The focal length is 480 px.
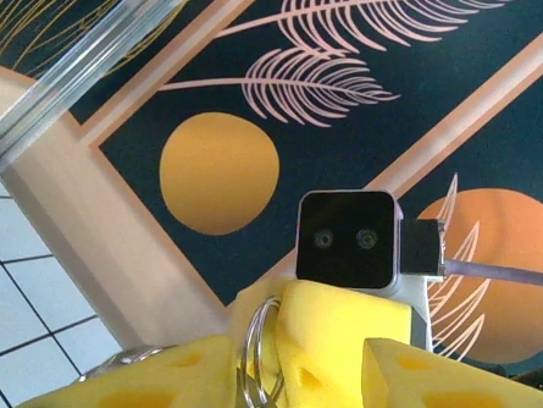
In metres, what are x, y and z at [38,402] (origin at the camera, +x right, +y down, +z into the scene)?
(-0.032, 0.028, 0.069)

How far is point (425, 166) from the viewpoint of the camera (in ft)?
2.11

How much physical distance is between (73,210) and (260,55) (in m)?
0.36

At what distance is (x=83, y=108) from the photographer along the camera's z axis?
2.429 ft

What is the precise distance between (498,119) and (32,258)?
0.62 metres

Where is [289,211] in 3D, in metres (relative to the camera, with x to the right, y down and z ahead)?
(0.026, 0.011, 0.680)

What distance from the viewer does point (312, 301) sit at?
11.1 cm

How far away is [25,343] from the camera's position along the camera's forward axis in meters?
0.50

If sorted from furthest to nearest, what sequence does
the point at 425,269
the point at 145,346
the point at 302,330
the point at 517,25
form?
the point at 145,346, the point at 517,25, the point at 425,269, the point at 302,330

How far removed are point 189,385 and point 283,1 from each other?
27.04 inches

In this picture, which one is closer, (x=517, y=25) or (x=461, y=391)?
(x=461, y=391)

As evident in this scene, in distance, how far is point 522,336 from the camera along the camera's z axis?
0.62 meters

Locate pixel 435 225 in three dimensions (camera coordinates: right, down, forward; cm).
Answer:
(6.7, 0.9, 19.4)

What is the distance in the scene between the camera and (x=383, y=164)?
0.66 metres

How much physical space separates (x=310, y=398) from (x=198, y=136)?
24.59 inches

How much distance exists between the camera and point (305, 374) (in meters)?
0.11

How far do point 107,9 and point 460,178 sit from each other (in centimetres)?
54.8

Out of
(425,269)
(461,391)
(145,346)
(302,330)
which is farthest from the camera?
(145,346)

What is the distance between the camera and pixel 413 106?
2.121ft

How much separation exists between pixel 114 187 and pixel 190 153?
0.13 m

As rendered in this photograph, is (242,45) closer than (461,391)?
No

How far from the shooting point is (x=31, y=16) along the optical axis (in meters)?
0.60
